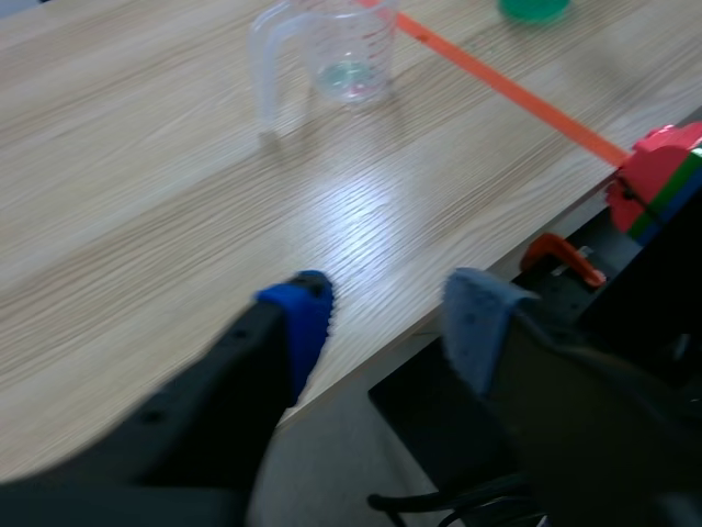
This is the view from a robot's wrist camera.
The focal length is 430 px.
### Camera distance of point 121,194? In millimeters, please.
Depth: 345mm.

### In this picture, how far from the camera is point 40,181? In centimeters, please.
Point 40,181 sits about 35.9cm away.

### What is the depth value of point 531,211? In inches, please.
Depth: 12.3in.

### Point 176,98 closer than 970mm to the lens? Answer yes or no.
yes

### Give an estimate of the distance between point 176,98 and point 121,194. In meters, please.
They're about 0.120m apart.

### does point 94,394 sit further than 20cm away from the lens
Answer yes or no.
yes

